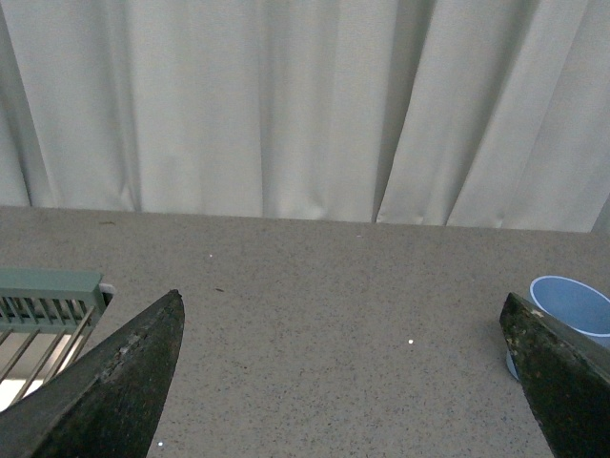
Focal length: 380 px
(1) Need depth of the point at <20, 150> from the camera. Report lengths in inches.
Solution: About 23.7 in from the camera.
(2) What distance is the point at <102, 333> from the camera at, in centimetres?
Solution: Looks like 44.1 cm.
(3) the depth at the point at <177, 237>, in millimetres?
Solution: About 599 mm.
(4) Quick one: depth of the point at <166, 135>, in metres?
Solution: Maybe 0.573 m.
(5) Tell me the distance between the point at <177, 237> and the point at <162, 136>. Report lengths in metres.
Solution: That's roughly 0.154 m.
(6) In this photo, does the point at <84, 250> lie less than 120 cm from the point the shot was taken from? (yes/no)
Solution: Yes.
